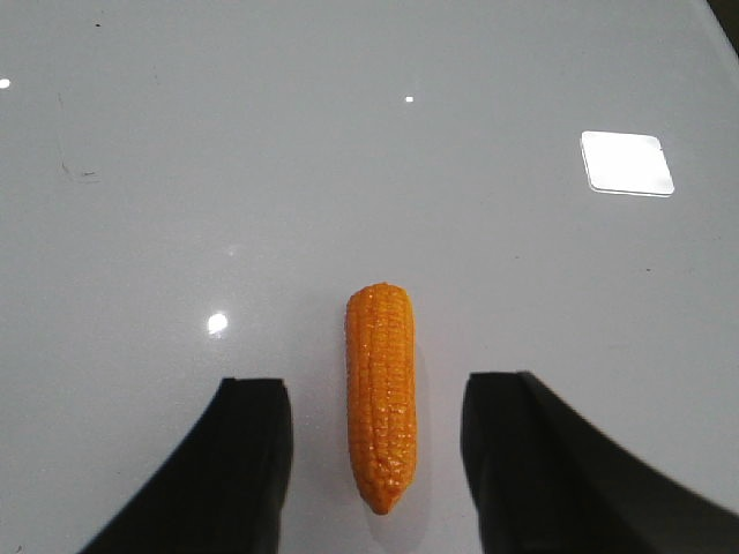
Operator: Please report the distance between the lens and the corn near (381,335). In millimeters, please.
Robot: 338
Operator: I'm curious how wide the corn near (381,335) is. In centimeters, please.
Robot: 3.7
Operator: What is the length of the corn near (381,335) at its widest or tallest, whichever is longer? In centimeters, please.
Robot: 13.4
